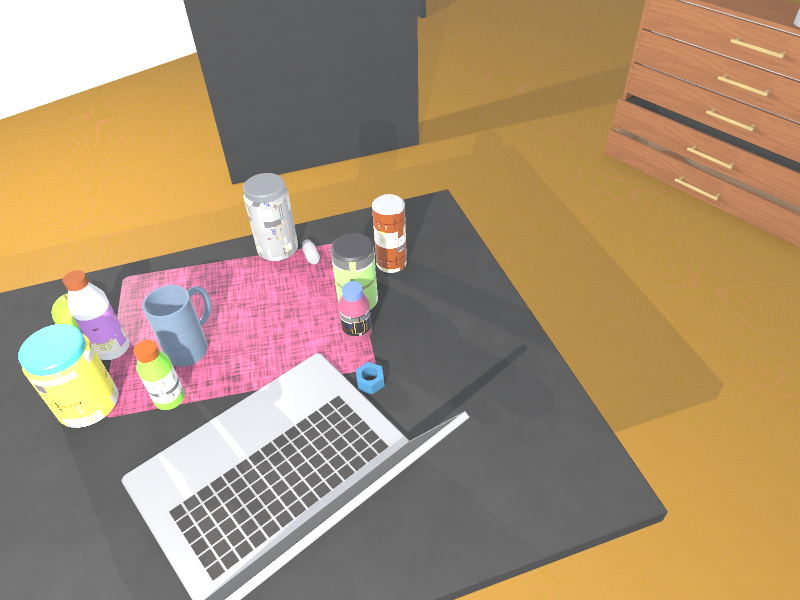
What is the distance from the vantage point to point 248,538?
0.754m

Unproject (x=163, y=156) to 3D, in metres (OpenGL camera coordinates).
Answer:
(-0.972, 0.590, -2.583)

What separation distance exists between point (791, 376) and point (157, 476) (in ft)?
5.398

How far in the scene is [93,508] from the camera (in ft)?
2.627

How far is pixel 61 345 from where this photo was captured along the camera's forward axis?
81.9 cm

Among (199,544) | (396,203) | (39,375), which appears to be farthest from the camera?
(396,203)

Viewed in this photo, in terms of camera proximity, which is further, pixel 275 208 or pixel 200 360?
pixel 275 208

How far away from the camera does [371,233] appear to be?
1.169 m

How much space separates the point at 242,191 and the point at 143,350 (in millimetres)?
1650

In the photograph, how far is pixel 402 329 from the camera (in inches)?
39.32

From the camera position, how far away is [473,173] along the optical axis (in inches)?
95.67

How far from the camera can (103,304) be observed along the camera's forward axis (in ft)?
2.997

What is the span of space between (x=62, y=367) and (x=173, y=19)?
2.824 metres

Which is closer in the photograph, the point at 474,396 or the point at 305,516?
the point at 305,516

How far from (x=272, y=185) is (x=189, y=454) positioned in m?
0.448

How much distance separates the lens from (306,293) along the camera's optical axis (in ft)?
3.483

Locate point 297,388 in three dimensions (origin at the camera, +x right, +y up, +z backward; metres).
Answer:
(-0.148, -0.128, -0.908)
